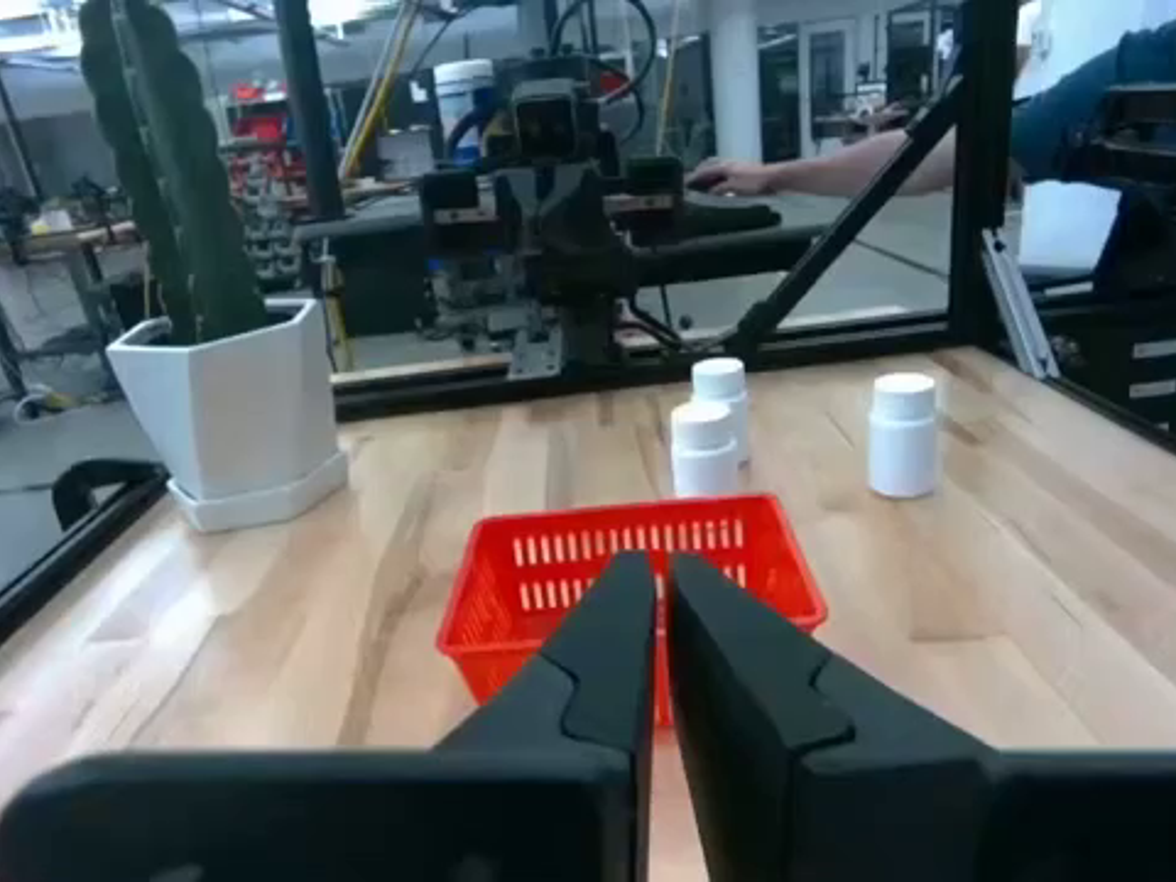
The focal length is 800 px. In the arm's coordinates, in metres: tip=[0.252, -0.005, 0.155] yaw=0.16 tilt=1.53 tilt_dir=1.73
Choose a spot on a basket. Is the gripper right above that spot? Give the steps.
Basket: pixel (503, 613)
Where the gripper would land: below the image
Offset right in the image ≈ -0.071 m
Offset up in the image ≈ 0.238 m
Image right, in the arm's axes = (cos(yaw), sin(yaw)) = (cos(0.16), sin(0.16)) = (0.987, 0.159)
Image up, in the arm's axes = (-sin(yaw), cos(yaw)) = (-0.159, 0.987)
Move = offset right * image right + offset up * image up = -0.071 * (0.987, 0.159) + 0.238 * (-0.159, 0.987) = (-0.108, 0.224) m
Target = tip + move = (0.252, -0.005) + (-0.108, 0.224) = (0.144, 0.219) m
Length of the move = sqrt((-0.108)^2 + 0.224^2) = 0.249 m
Lined up (within 0.02 m)? 0.249 >= 0.02, so no
